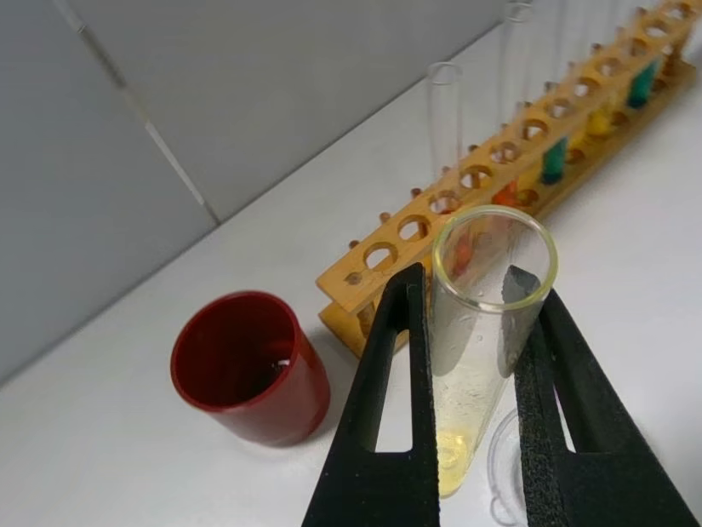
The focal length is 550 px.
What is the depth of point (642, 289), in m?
0.41
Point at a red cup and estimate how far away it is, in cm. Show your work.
Position in the image: (248, 371)
Endpoints: (189, 321), (326, 410)
Apparent span = sqrt((326 - 189)**2 + (410 - 321)**2) = 163 px
Actual span ~ 10.9 cm
Depth = focal length * actual span / apparent span = 550 * 10.9 / 163 = 36.8 cm
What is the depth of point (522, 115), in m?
0.40
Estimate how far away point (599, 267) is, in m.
0.42
